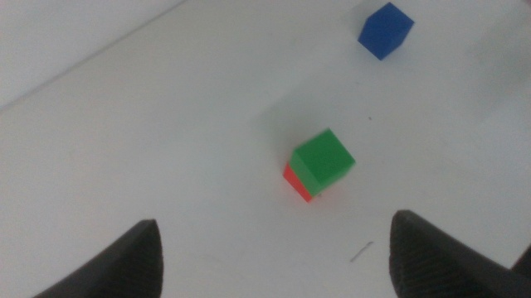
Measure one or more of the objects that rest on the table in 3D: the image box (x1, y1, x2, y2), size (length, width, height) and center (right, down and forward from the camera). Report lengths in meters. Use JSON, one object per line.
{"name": "blue cube", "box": [358, 2, 414, 60], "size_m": [0.057, 0.053, 0.059], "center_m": [0.181, -0.170, 0.574]}

